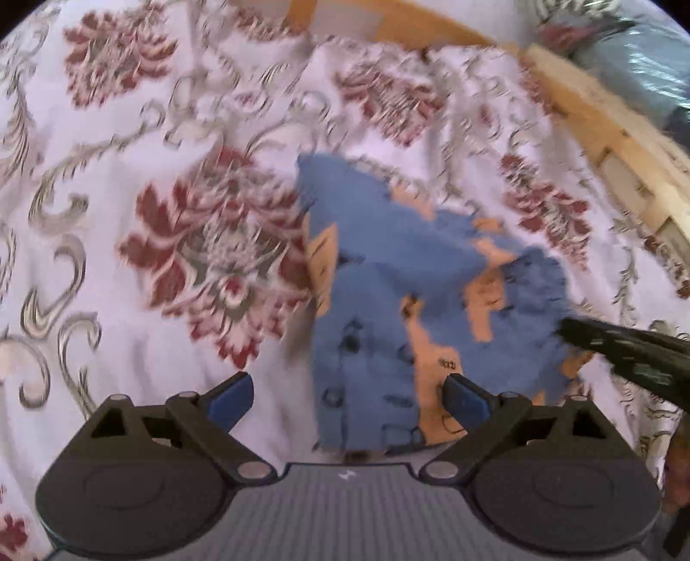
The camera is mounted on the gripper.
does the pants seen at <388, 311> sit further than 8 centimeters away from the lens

yes

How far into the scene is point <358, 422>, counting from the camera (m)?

around 0.130 meters

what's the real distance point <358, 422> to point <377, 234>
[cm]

around 9.6 centimeters

